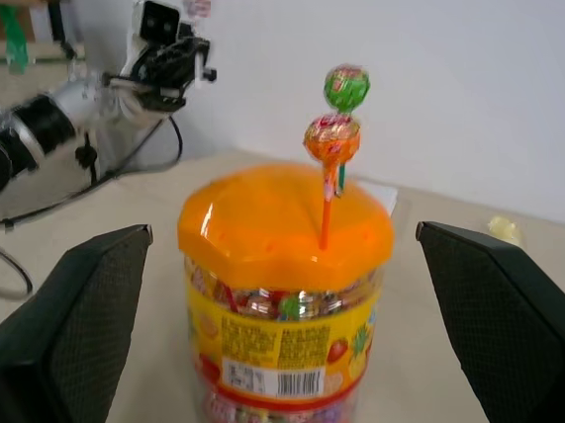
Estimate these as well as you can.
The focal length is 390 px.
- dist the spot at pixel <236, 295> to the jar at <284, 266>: 2.9 cm
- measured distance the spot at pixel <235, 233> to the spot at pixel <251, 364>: 6.8 cm
